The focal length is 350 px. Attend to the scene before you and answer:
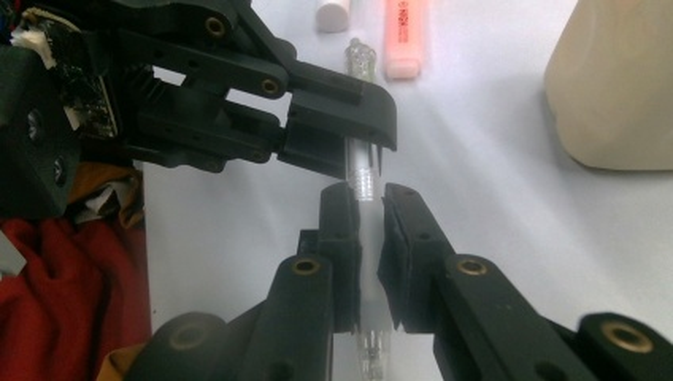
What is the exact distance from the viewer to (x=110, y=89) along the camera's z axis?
0.12 metres

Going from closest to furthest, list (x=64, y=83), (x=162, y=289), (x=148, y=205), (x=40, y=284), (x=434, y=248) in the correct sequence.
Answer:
(x=434, y=248) < (x=64, y=83) < (x=162, y=289) < (x=148, y=205) < (x=40, y=284)

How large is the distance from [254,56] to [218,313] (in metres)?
0.14

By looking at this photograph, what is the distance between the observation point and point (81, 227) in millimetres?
335

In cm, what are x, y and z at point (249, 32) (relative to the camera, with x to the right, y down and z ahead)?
(-2.6, -4.8, 10.4)

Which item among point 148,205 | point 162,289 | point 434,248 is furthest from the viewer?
point 148,205

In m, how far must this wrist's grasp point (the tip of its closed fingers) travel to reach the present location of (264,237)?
0.10

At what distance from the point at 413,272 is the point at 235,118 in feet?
0.33

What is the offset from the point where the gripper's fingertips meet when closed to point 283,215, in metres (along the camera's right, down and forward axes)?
(-0.040, 0.008, 0.092)

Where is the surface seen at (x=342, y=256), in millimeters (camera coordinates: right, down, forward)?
(1, 14, 74)

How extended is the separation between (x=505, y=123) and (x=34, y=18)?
220 millimetres

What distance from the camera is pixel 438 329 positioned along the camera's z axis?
0.225 feet

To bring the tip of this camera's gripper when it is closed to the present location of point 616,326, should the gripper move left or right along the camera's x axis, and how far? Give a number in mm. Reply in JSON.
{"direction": "right", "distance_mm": 36}

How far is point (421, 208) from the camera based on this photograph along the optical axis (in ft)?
0.29

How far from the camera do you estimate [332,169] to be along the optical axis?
13.3 cm

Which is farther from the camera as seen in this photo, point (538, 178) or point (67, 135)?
point (538, 178)

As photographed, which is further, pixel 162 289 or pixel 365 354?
pixel 162 289

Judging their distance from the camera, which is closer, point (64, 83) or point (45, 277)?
point (64, 83)

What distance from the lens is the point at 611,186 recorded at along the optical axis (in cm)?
18.2

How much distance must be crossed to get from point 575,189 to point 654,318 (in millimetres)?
67

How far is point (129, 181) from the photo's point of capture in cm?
33.6

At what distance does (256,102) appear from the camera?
0.25 metres

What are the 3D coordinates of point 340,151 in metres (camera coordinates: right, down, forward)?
(0.002, -0.015, 0.132)

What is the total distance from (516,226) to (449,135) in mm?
66

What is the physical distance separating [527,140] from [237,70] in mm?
173

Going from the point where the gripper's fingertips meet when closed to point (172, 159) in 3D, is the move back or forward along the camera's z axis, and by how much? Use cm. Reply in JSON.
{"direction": "forward", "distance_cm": 3.0}

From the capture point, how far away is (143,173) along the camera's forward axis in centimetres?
23.7
